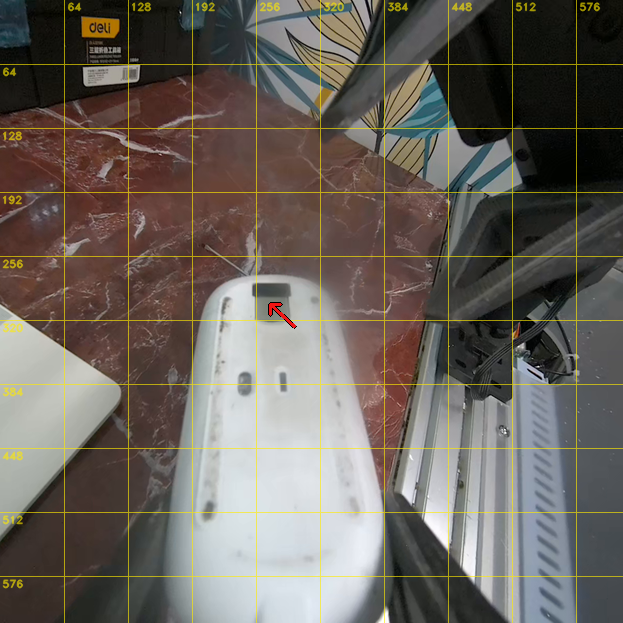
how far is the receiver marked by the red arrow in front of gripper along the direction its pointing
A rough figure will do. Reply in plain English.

The receiver marked by the red arrow is 53 mm ahead.

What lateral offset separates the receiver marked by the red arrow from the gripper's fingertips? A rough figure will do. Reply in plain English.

Close to 2 mm left.

